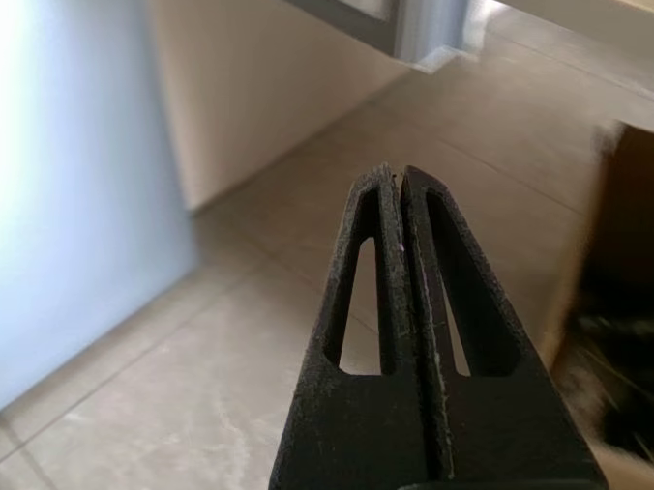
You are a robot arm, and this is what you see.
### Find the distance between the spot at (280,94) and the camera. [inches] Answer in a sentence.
The spot at (280,94) lies at roughly 53.6 inches from the camera.

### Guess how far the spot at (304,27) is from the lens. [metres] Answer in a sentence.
Looking through the camera, the spot at (304,27) is about 1.302 metres away.

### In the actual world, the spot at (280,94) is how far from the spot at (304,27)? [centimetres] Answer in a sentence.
The spot at (280,94) and the spot at (304,27) sit about 15.2 centimetres from each other.

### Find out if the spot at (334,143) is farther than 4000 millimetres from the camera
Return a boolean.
false

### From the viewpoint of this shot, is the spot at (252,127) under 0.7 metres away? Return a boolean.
false

